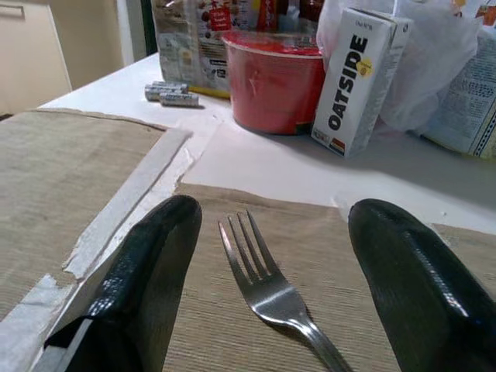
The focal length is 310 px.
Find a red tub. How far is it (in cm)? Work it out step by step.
Location: (273, 84)
Endpoints: (229, 80), (322, 86)
Span in pixels = √((322 - 229)² + (86 - 80)²) = 93 px
Real span ≈ 9.3 cm
Distance = focal length × real span / span in pixels = 310 × 9.3 / 93 = 31.0 cm
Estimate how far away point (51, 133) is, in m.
0.288
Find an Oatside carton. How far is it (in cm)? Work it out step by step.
Location: (357, 81)
Endpoints: (326, 74), (387, 91)
Span in pixels = √((387 - 326)² + (91 - 74)²) = 63 px
Real span ≈ 5.2 cm
Distance = focal length × real span / span in pixels = 310 × 5.2 / 63 = 25.6 cm
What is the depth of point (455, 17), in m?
0.249
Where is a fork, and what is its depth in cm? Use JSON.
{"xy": [266, 290], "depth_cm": 16.3}
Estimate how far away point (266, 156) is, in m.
0.283
